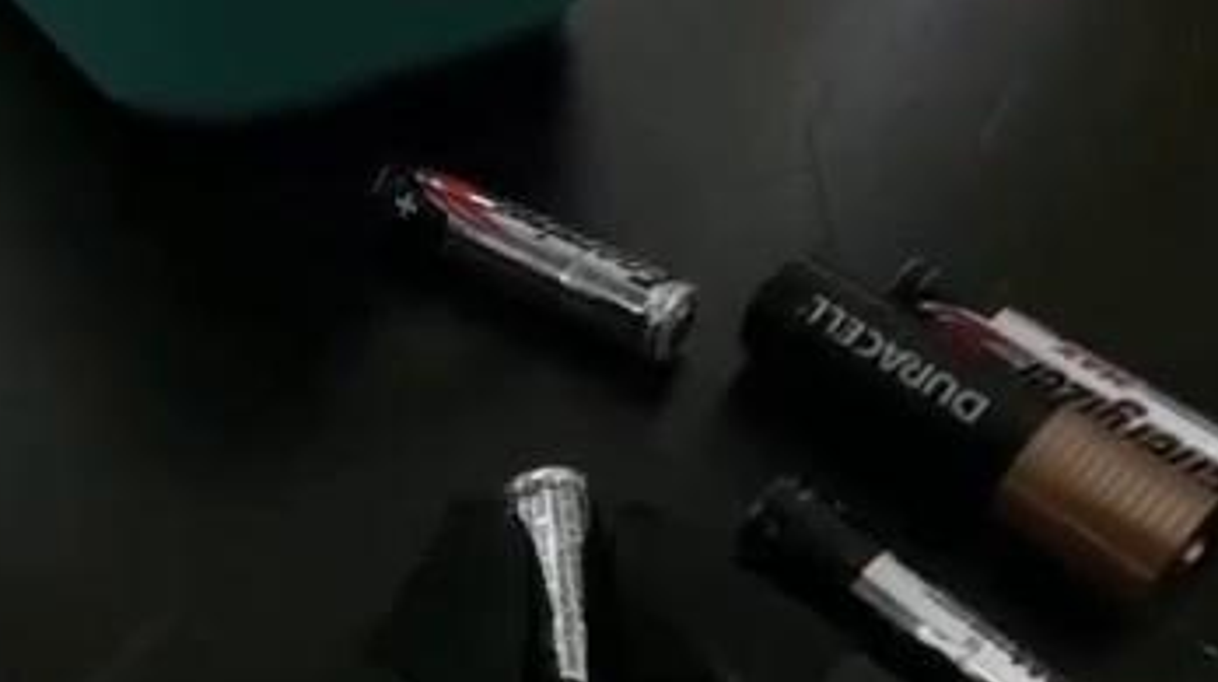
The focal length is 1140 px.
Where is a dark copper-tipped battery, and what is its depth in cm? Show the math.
Position in the image: (1020, 463)
Endpoints: (750, 304), (1185, 565)
Size in pixels = √((1185 - 750)² + (565 - 304)²) = 507 px
Actual size ≈ 4.5 cm
Distance from the camera = focal length × actual size / size in pixels = 1140 × 4.5 / 507 = 10.1 cm
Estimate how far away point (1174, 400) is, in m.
0.11
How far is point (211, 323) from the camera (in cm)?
12.6
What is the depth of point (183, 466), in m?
0.11
